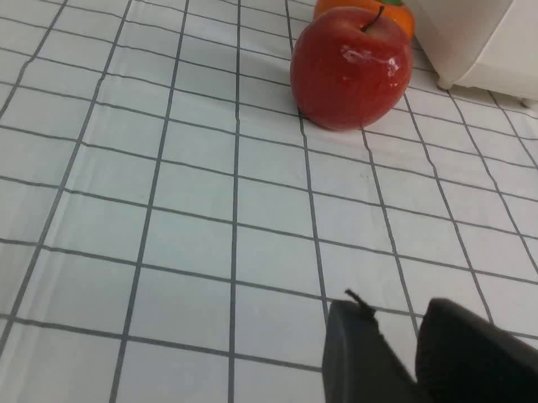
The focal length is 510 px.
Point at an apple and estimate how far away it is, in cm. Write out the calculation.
Location: (352, 59)
Opposite edges: (290, 68), (411, 68)
Span in the image = 411 - 290 = 121 px
Real span ≈ 7.7 cm
Depth = focal length · real span / span in the image = 510 · 7.7 / 121 = 32.5 cm
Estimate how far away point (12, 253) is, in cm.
23.5
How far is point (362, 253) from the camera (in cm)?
28.5
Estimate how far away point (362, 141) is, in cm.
36.3
